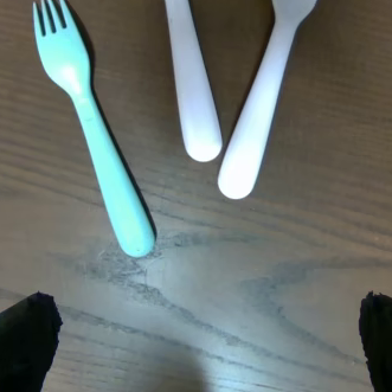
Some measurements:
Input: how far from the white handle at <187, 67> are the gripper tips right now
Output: Around 155mm
